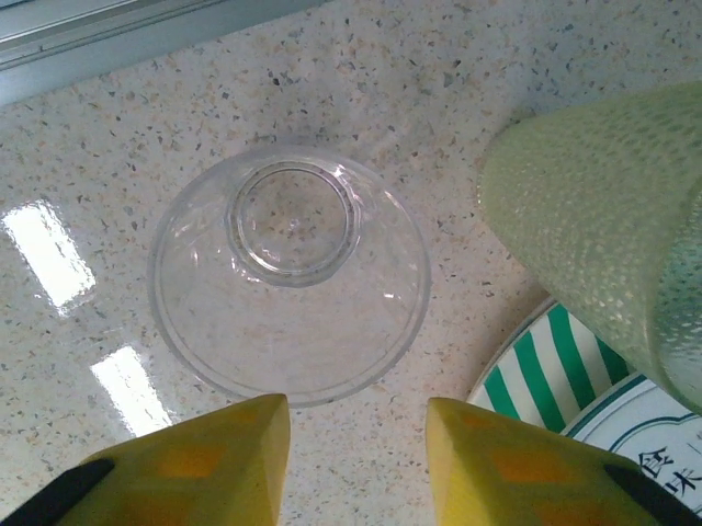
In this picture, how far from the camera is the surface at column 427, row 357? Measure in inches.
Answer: Close to 8.5 in.
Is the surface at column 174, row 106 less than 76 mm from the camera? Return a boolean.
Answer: false
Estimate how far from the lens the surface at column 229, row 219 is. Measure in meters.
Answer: Roughly 0.181 m.
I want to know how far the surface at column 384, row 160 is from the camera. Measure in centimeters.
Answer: It's 18.2 cm away.
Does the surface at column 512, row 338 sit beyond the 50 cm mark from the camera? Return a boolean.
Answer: false
